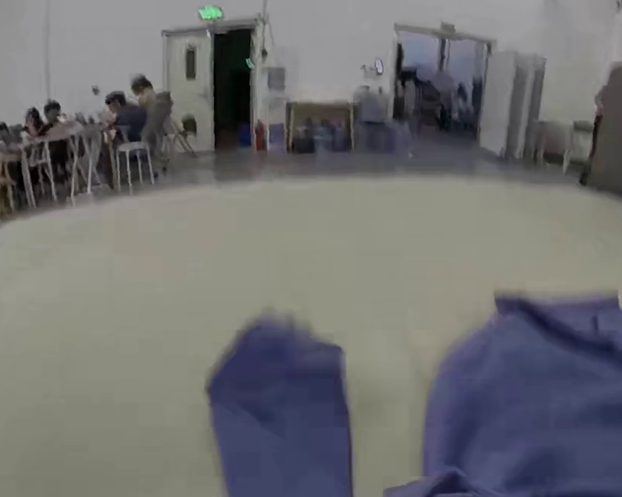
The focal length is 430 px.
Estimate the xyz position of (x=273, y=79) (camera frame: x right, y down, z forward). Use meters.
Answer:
(-0.647, -2.628, 6.590)

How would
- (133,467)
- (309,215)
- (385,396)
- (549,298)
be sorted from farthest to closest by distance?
(309,215)
(549,298)
(385,396)
(133,467)

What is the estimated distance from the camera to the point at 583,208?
3.349 ft

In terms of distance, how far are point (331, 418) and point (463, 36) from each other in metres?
7.855

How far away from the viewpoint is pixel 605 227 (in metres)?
0.845

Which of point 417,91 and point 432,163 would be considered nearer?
point 432,163

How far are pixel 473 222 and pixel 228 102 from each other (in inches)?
274.46

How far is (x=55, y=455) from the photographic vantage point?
270 mm

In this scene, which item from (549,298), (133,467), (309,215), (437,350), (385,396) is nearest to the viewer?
(133,467)

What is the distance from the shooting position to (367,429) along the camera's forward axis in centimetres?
27.9

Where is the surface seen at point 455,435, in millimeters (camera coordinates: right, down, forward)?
(95, 123, 257)

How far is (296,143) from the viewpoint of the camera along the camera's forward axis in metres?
6.583

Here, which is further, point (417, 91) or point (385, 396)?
point (417, 91)

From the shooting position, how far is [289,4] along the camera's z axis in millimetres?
6397

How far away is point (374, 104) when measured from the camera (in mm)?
6563

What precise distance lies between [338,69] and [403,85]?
124.3 centimetres

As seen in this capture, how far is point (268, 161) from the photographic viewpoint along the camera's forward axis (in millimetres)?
5902

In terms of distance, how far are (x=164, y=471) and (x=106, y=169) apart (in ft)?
17.730

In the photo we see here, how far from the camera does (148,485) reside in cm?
24.1

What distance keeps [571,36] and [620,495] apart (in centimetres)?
898.8

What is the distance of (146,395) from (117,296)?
0.799 ft

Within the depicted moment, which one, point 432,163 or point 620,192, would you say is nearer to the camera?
point 620,192

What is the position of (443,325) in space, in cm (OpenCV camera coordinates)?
(13.3, 7.5, 41.7)
